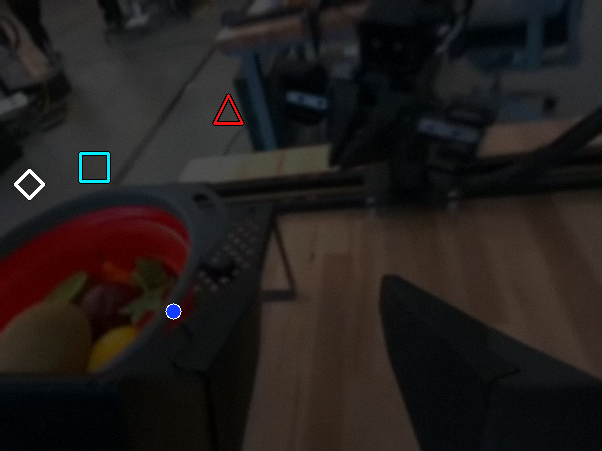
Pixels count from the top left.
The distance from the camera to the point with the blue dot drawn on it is 23 cm.
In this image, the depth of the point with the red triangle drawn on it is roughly 295 cm.
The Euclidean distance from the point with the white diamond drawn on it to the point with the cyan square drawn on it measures 47 cm.
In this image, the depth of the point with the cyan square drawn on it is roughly 270 cm.
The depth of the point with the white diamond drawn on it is 269 cm.
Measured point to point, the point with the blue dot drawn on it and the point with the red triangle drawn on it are 291 cm apart.
